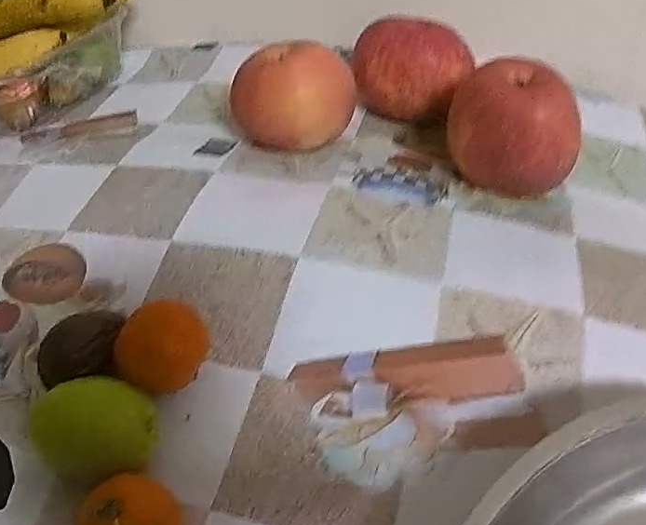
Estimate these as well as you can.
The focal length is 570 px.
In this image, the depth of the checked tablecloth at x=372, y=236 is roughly 28 centimeters.
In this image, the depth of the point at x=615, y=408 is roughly 18 centimeters.
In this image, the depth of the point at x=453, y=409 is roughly 21 centimeters.
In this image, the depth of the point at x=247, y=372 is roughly 23 centimeters.
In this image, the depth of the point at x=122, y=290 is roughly 26 centimeters.
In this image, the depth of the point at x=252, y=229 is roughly 28 centimeters.
